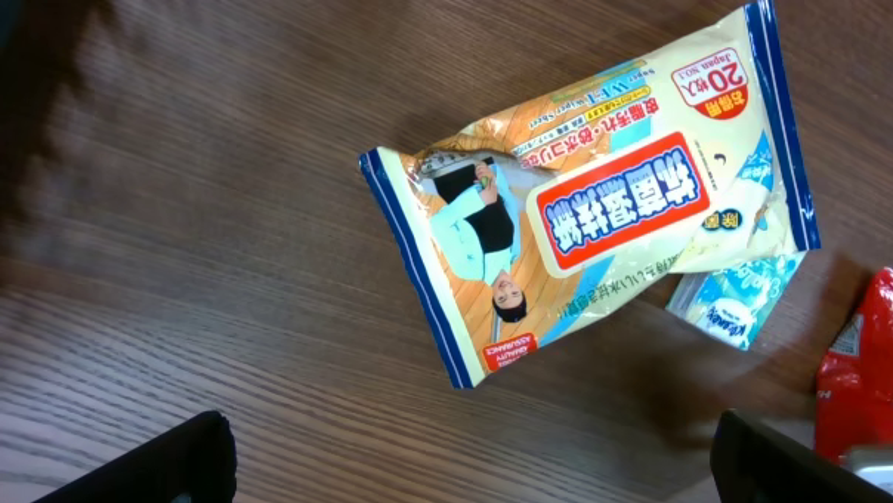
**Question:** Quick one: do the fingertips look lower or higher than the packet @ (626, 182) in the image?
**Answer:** lower

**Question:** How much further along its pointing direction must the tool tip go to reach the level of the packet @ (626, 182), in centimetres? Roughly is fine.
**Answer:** 17

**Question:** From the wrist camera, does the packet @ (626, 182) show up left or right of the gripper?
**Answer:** right

